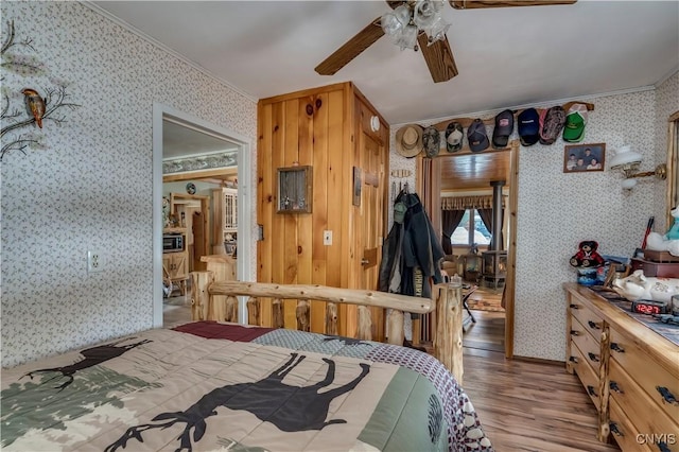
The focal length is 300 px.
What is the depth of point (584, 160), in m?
2.688
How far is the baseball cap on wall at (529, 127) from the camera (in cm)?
276.8
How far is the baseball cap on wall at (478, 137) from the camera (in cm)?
296.7
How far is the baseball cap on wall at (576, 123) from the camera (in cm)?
265.6
